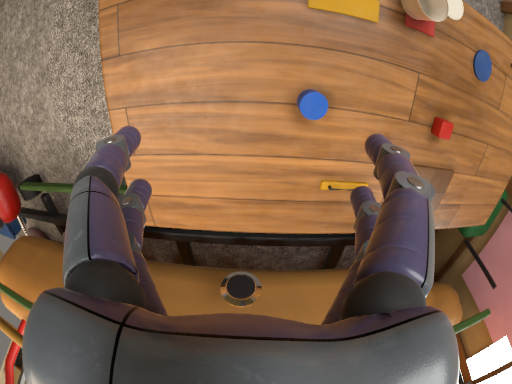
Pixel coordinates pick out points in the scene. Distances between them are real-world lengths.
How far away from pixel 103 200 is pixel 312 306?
3.680 feet

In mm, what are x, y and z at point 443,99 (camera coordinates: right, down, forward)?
(533, -263, 436)

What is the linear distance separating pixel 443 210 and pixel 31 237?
2.71 meters

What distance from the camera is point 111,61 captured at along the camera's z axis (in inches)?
16.09

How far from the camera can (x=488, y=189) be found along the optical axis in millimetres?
603

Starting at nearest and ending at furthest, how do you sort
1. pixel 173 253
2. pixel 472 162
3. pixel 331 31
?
1. pixel 331 31
2. pixel 472 162
3. pixel 173 253

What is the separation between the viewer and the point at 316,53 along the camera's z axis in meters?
0.41

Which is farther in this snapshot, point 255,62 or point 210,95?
point 210,95

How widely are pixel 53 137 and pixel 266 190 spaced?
73.67 inches

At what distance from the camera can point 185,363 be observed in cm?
2.2

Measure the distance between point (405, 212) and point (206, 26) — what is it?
510 mm

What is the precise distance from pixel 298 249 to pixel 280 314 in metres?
0.99

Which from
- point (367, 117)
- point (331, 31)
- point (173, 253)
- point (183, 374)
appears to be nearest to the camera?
point (183, 374)

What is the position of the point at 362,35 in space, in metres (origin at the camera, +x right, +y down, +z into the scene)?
(0.241, -0.355, 0.377)

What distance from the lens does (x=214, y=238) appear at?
4.720 ft

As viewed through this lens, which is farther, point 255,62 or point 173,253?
point 173,253

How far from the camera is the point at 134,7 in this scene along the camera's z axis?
336mm

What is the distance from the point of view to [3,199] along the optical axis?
3.667 feet

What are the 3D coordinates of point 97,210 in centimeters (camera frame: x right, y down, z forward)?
(-5.0, 0.6, 5.8)

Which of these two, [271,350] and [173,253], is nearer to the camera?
[271,350]

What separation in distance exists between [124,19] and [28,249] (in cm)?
181.6

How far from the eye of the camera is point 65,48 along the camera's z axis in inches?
34.96

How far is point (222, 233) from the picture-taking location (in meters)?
1.45
